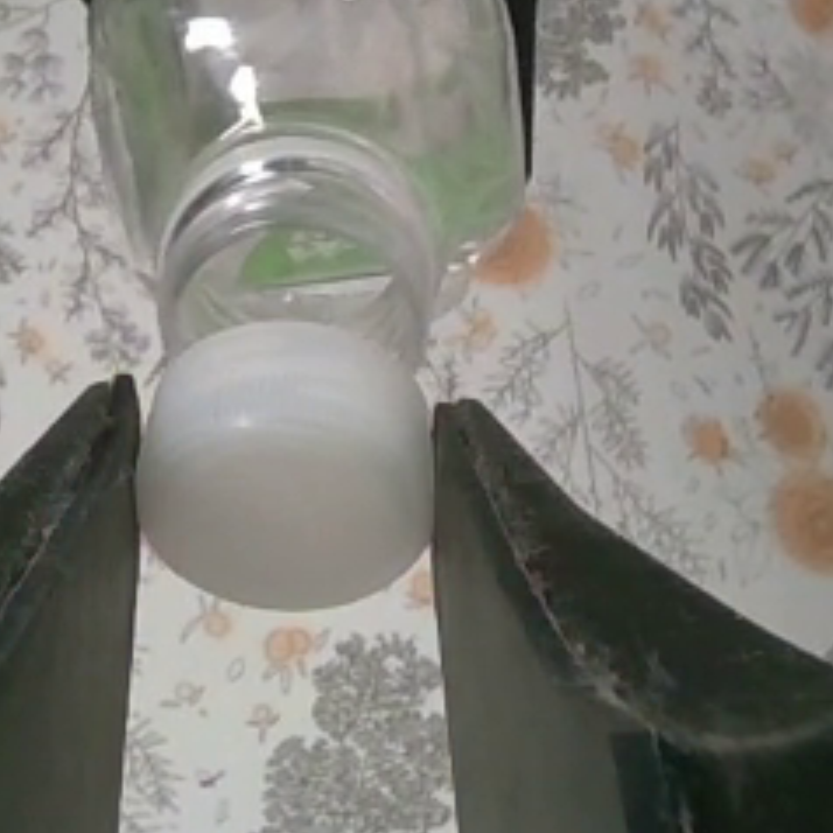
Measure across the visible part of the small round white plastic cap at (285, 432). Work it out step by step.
Physical size: about 3.2 cm
Edges: (285, 323), (285, 607)
Size in pixels = 607 - 323 = 284 px
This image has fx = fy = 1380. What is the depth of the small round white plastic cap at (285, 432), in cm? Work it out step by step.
Depth = focal length * physical size / size in pixels = 1380 * 3.2 / 284 = 15.5 cm
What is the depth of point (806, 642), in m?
0.527
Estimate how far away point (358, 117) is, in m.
0.180
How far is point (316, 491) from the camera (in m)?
0.146
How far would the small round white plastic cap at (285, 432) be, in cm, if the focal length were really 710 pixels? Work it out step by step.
Depth = focal length * physical size / size in pixels = 710 * 3.2 / 284 = 8.0 cm
